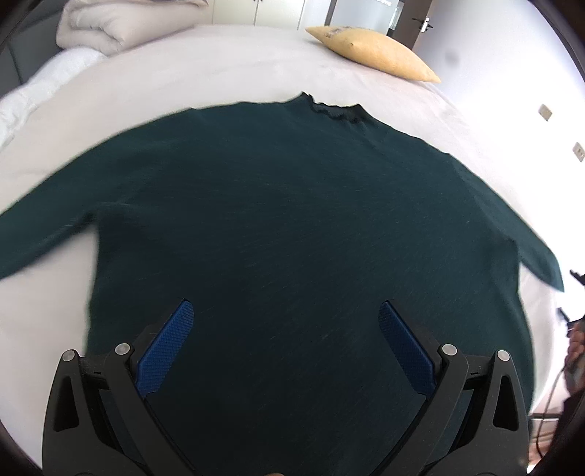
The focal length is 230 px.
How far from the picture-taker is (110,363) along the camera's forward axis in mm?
54

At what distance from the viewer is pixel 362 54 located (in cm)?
48.0

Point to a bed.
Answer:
[227,73]

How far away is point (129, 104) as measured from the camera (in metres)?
0.284

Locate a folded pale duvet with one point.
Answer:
(109,26)

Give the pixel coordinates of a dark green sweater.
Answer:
(292,219)

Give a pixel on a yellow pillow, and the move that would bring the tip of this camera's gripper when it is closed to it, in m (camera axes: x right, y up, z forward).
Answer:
(376, 55), offset (0.274, 0.586, 0.347)

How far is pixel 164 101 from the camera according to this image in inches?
11.39
